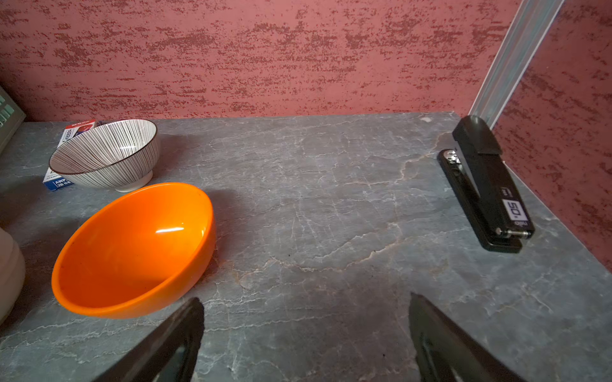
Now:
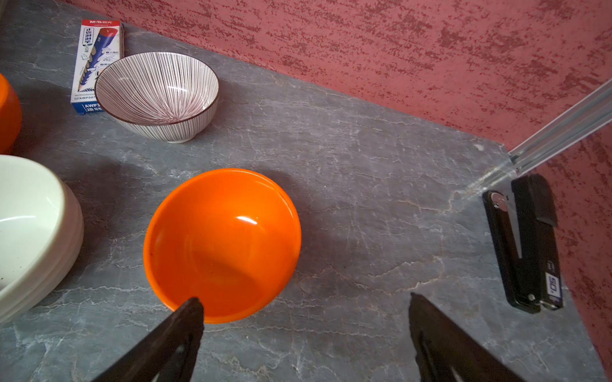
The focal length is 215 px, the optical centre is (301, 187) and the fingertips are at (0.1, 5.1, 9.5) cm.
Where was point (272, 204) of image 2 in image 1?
[191, 205]
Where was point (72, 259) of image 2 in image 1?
[6, 308]
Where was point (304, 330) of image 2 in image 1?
[243, 326]
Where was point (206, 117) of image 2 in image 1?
[144, 157]
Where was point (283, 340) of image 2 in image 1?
[219, 341]
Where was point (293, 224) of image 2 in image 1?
[207, 215]
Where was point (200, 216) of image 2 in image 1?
[121, 238]
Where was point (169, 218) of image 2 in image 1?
[84, 246]
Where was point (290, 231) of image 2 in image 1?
[202, 221]
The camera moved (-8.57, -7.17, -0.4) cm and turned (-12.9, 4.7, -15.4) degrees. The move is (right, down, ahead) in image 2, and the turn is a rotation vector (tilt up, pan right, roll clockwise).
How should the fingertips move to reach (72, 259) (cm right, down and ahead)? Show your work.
Same point in image 1: (6, 308)
Lens distortion: small
Without the rotation = (6, 308) rotated by (12.9, -4.7, 15.4) degrees = (-48, 175)
Parallax in x = -48 − 72 = -120 px
Pixels from centre = -48 − 301 = -349 px
Depth = (focal length × move right − pixels from centre × move ahead) ÷ parallax = (215 × (-8.57) − (-349) × (-0.4)) ÷ (-120) = (-1842.55 − 139.6) ÷ (-120) = -1982.15 ÷ (-120) = 16.5 cm
Right of the camera ≈ -17.7 cm
Down from the camera ≈ 5.2 cm
From the fingertips = (right, down, depth) − fingertips = (-17.7, 5.2, 16.5) − (0.1, 5.1, 9.5) = (-17.8, 0.1, 7.0) cm
Would the fingertips close on that exact spot? no
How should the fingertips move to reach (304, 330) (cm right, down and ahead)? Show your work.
Same point in image 1: (243, 326)
Lens distortion: small
Without the rotation = (243, 326) rotated by (12.9, -4.7, 15.4) degrees = (204, 248)
Parallax in x = 204 − 304 = -100 px
Pixels from centre = 204 − 301 = -97 px
Depth = (focal length × move right − pixels from centre × move ahead) ÷ parallax = (215 × (-8.57) − (-97) × (-0.4)) ÷ (-100) = (-1842.55 − 38.8) ÷ (-100) = -1881.35 ÷ (-100) = 18.8 cm
Right of the camera ≈ 0.3 cm
Down from the camera ≈ 11.7 cm
From the fingertips = (right, down, depth) − fingertips = (0.3, 11.7, 18.8) − (0.1, 5.1, 9.5) = (0.2, 6.6, 9.3) cm
Would the fingertips close on that exact spot? no
